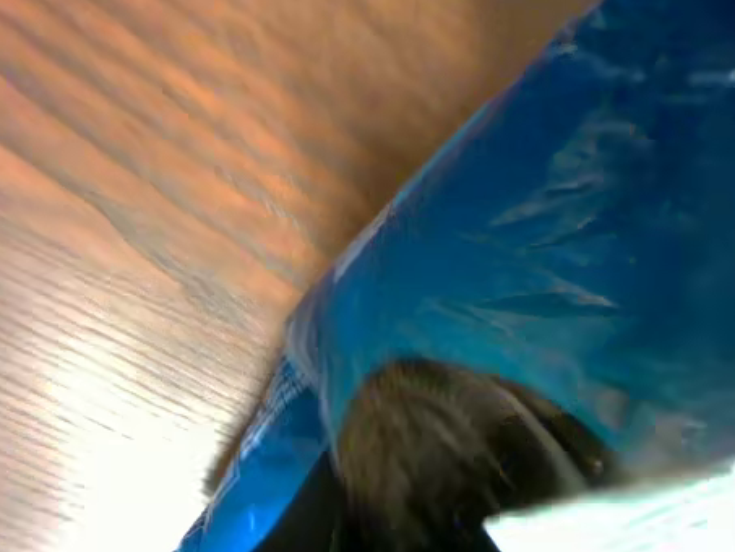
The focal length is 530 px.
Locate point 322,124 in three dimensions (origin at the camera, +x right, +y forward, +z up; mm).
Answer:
(-14, 160, 46)

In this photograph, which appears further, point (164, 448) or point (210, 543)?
point (164, 448)

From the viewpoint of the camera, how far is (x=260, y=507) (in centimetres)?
14.1

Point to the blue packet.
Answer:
[583,262]

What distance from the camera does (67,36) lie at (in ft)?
0.49

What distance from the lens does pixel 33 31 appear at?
0.485 ft

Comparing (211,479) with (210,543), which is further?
(211,479)

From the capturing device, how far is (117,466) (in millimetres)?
167

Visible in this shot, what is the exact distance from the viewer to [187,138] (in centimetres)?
15.6

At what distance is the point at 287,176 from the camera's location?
161mm

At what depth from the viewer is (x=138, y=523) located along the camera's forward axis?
17.0 cm

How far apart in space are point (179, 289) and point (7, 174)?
58 millimetres

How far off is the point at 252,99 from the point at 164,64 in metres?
0.03

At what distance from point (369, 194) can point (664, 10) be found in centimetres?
11.8

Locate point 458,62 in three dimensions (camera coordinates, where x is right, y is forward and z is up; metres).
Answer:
(0.028, 0.162, 0.066)

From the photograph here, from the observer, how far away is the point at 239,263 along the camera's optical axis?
6.42 inches

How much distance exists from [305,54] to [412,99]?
0.04 m
